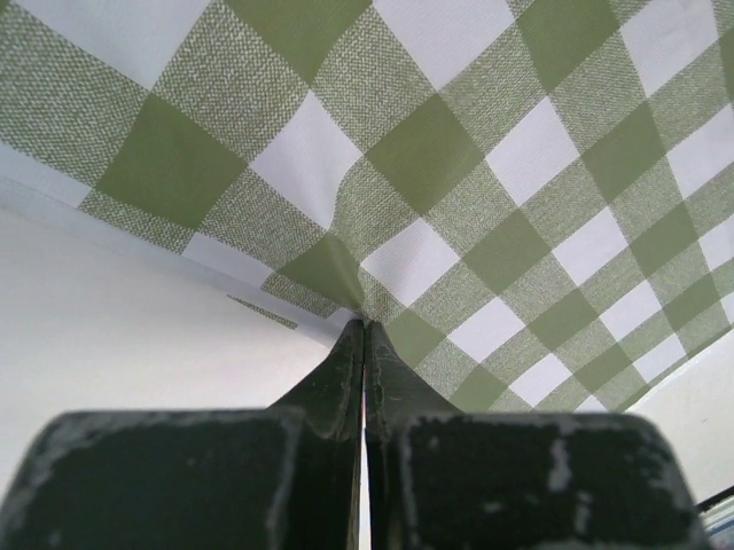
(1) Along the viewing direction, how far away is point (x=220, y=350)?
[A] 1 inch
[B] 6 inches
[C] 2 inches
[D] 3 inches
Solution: B
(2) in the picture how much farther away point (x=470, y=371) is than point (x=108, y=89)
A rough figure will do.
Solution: 3 inches
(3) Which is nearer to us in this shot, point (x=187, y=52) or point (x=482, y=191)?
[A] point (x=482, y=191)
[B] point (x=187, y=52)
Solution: B
